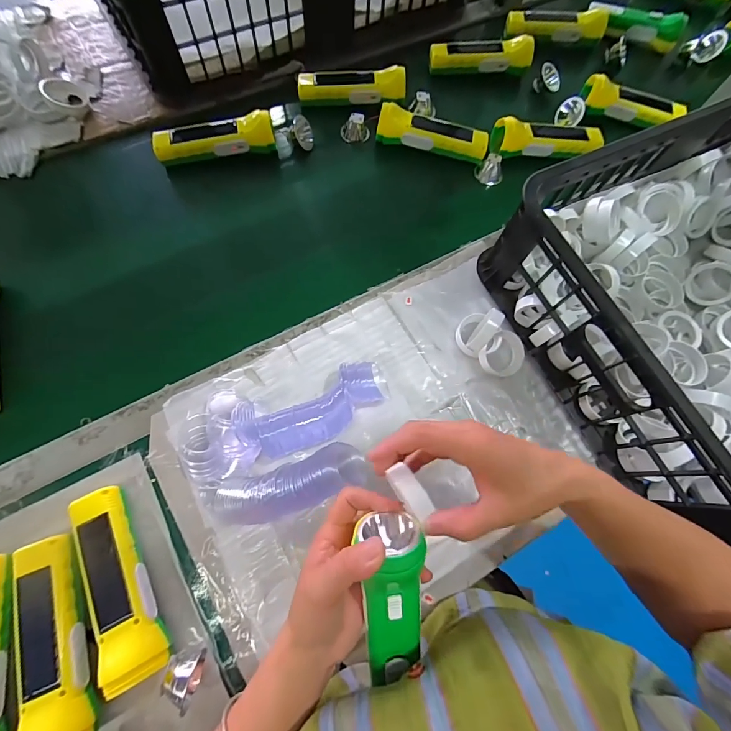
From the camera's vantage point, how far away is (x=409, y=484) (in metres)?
0.254

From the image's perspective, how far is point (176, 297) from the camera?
1.819 feet

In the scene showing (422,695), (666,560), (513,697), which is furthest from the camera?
(666,560)

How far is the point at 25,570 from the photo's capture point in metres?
0.320

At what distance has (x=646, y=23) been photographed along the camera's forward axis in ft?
2.137

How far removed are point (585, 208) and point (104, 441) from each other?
2.032 ft

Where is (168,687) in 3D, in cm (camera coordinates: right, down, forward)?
(-16.1, 26.2, 29.7)

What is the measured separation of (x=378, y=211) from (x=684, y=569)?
586 mm

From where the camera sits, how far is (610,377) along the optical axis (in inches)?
14.30

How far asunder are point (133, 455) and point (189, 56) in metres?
0.559

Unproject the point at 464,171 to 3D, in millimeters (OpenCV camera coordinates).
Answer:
(158, -310, 583)

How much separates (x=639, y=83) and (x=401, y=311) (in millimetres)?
737

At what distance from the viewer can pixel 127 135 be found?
1.809ft

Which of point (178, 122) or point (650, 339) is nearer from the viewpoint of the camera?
point (650, 339)

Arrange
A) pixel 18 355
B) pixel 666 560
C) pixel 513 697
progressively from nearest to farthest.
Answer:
pixel 513 697, pixel 666 560, pixel 18 355

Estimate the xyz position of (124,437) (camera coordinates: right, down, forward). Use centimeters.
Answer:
(-25.9, 7.8, 39.3)

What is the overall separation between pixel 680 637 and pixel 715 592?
2.35 inches

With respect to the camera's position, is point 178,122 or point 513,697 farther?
point 178,122

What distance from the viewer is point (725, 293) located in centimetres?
46.2

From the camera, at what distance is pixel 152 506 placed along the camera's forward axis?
0.373 metres

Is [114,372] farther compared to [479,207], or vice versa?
[479,207]

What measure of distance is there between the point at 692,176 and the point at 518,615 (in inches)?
24.53

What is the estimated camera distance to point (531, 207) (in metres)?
0.357
